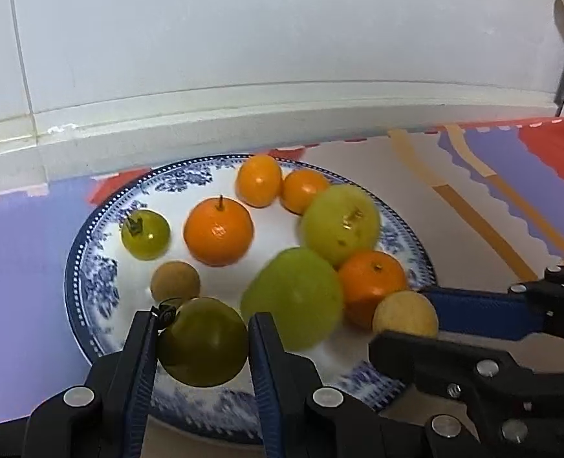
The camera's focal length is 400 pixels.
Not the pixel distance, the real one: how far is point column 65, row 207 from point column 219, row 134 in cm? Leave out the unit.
13.2
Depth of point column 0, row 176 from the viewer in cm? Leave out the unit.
23.8
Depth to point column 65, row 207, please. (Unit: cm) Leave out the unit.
24.8
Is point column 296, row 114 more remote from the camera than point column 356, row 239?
yes
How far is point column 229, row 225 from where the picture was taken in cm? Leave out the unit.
22.2
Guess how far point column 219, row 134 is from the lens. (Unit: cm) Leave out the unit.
30.6
